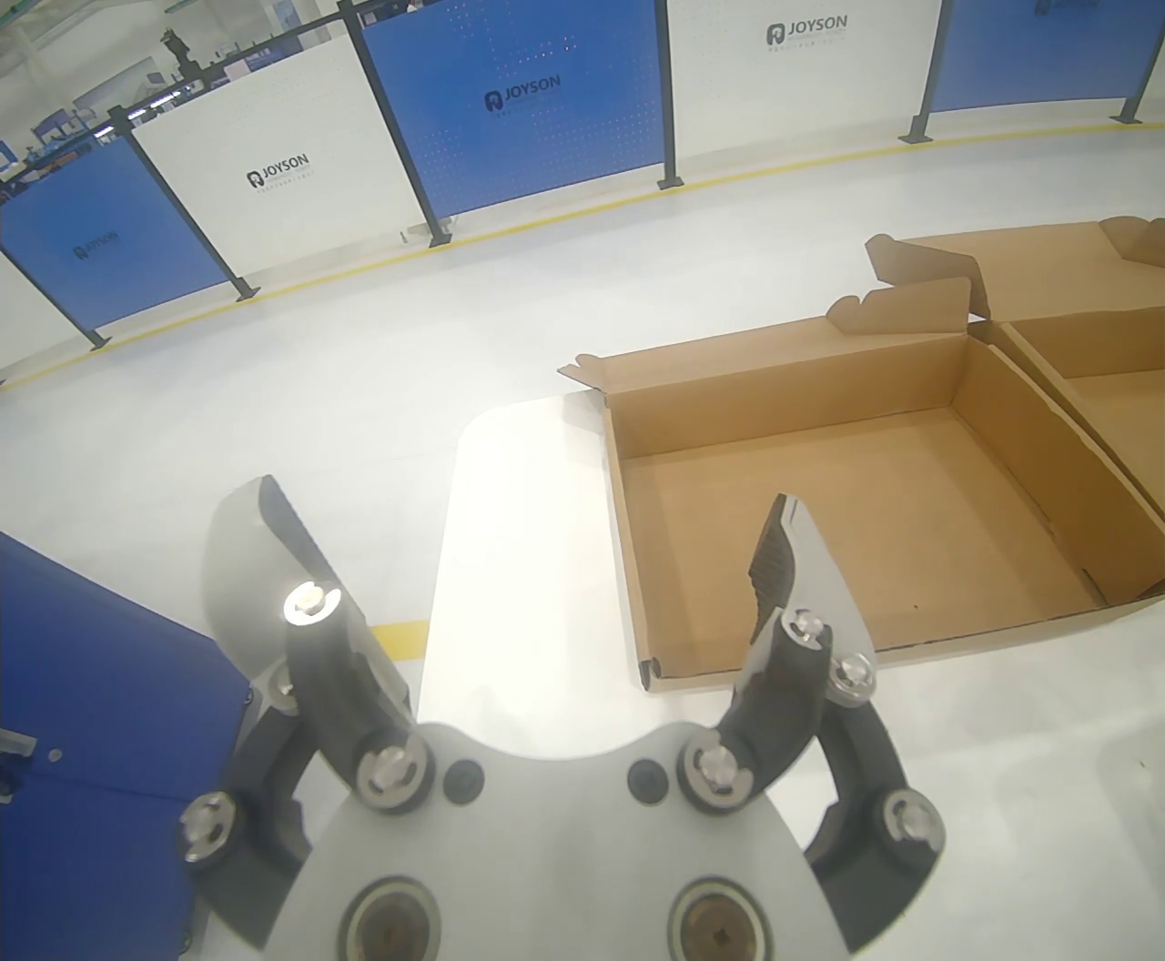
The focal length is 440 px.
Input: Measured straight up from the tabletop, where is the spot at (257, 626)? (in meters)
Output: 0.253 meters.
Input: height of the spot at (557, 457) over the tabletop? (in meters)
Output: 0.000 meters.
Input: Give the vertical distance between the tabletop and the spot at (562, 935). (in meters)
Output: 0.254 meters.
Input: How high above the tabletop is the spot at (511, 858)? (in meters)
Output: 0.253 meters.
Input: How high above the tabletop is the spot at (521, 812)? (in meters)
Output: 0.252 meters.
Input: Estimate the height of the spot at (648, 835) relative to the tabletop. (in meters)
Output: 0.249 meters.
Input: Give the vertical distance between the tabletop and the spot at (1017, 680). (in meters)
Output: 0.000 meters.
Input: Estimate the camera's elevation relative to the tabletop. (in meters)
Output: 0.319 meters.
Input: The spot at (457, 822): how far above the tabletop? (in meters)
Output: 0.253 meters.
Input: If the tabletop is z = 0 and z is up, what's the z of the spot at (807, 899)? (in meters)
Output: 0.247 meters.
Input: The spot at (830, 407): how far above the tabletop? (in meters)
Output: 0.020 meters.
